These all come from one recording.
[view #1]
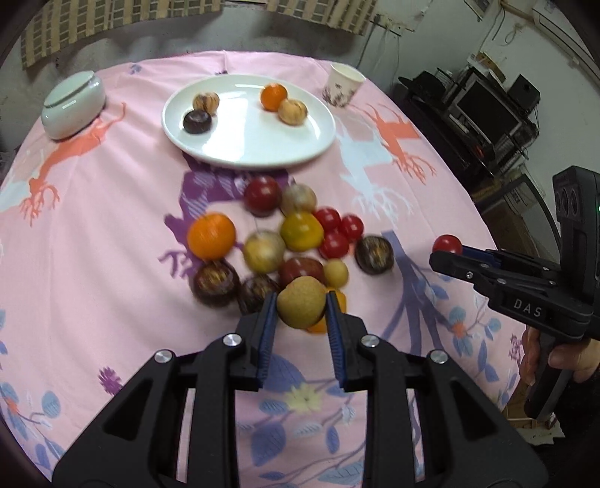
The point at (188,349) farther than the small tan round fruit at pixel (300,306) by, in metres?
0.059 m, approximately.
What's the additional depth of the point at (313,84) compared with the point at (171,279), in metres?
Roughly 0.244 m farther from the camera.
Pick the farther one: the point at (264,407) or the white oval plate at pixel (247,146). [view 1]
The white oval plate at pixel (247,146) is deeper.
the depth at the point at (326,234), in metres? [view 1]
Looks like 0.240 m.
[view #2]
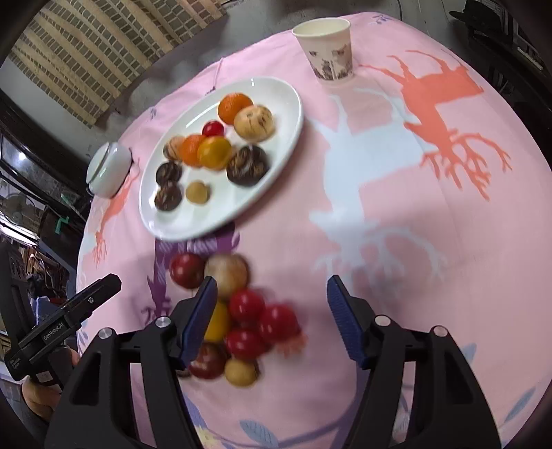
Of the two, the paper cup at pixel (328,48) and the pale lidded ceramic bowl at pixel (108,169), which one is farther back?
The pale lidded ceramic bowl is further.
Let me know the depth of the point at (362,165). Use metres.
That's 0.177 m.
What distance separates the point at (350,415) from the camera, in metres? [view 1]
About 0.164 m.
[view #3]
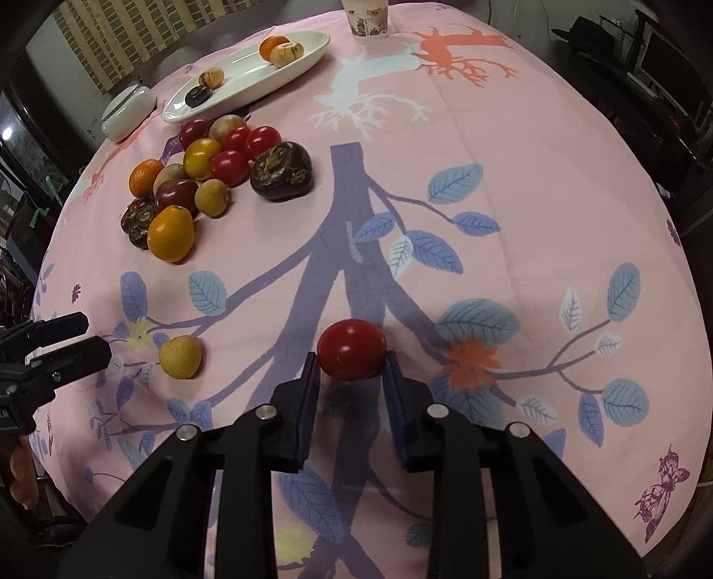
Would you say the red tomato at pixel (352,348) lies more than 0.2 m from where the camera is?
no
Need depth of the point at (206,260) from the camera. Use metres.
Maybe 0.177 m.
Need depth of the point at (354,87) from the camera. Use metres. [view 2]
Depth: 0.209 m.
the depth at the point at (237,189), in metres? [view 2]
The depth is 0.224 m.
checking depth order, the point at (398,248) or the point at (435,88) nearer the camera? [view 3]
The point at (398,248) is closer.
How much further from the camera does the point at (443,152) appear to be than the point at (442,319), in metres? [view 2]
0.029 m, approximately.
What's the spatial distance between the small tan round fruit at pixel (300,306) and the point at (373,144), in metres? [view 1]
Somewhere around 0.355 m.
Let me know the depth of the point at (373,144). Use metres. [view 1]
0.369 m, roughly.
